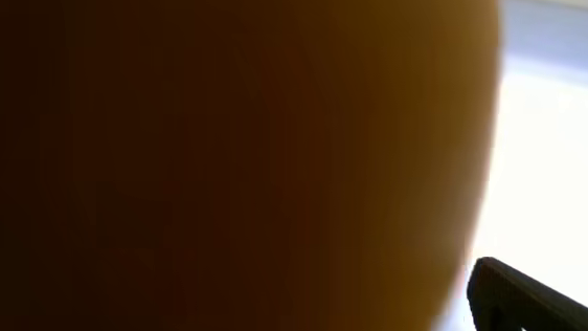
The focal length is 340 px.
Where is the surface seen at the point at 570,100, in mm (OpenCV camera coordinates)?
(138, -32, 169)

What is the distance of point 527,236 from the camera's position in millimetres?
142

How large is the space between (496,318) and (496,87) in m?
0.131

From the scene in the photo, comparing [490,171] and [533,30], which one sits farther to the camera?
[533,30]

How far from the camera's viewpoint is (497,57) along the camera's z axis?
0.180 m

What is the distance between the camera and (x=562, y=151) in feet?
0.517

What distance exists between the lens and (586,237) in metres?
0.142

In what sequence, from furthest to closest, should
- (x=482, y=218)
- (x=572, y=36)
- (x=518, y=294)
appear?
(x=572, y=36) → (x=482, y=218) → (x=518, y=294)

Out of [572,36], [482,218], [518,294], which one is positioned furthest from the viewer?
[572,36]

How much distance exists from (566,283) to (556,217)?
0.089 ft

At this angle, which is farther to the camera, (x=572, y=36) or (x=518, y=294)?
(x=572, y=36)

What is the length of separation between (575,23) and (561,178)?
3.89 inches

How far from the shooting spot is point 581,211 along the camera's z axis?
0.146m

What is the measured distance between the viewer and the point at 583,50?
182 millimetres

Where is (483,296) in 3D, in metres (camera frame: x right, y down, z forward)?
(0.051, 0.035, 0.091)

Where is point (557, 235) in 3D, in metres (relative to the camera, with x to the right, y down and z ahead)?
(0.110, 0.029, 0.142)

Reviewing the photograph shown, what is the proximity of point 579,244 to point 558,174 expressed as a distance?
3.1 centimetres

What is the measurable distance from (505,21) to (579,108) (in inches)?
2.37

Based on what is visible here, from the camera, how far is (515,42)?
183mm

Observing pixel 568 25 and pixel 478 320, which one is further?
pixel 568 25

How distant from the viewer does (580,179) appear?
15.2cm

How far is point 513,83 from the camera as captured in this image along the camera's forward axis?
17.2 centimetres

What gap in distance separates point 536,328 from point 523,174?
10.1cm
